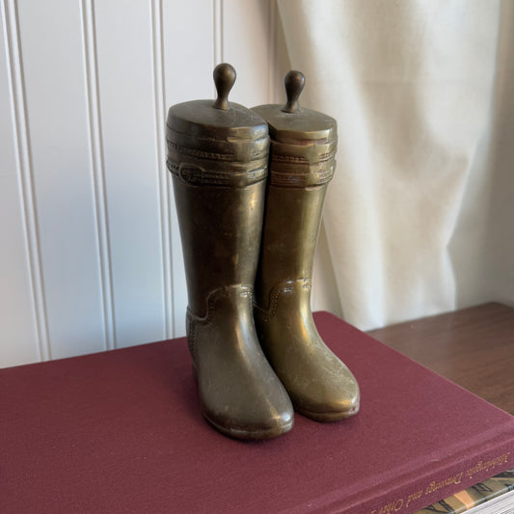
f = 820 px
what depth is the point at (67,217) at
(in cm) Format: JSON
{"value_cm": 54.8}
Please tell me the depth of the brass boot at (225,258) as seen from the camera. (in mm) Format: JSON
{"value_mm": 450}
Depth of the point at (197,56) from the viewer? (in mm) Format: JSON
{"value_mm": 555}
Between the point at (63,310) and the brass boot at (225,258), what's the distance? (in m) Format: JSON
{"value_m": 0.169}
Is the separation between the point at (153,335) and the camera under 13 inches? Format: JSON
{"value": false}
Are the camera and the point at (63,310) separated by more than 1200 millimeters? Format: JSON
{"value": false}
